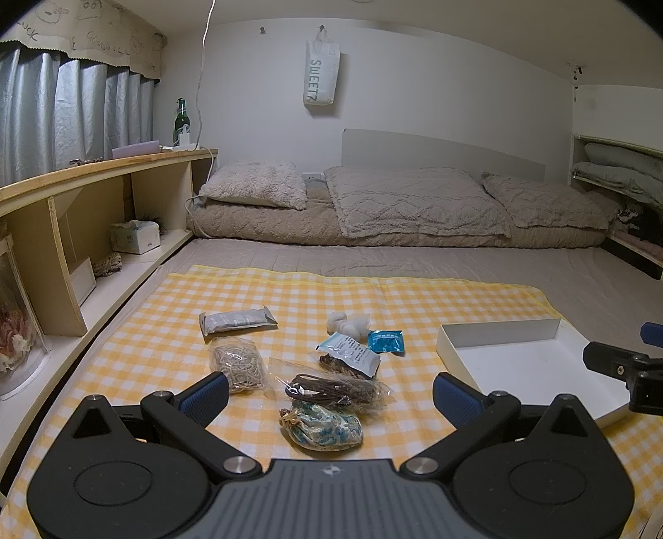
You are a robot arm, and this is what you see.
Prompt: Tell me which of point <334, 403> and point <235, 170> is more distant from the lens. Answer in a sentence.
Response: The more distant is point <235, 170>.

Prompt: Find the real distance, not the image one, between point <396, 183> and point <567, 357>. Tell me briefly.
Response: Around 908 millimeters.

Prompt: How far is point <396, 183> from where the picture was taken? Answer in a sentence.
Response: I'd estimate 1147 millimeters.

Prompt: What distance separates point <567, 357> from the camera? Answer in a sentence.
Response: The camera is 488 millimeters from point <567, 357>.

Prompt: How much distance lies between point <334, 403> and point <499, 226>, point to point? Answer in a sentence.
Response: That's roughly 1080 millimeters.

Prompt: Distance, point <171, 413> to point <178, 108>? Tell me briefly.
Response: About 1446 millimeters apart.

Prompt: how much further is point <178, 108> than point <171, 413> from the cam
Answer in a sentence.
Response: It's 960 millimeters farther away.

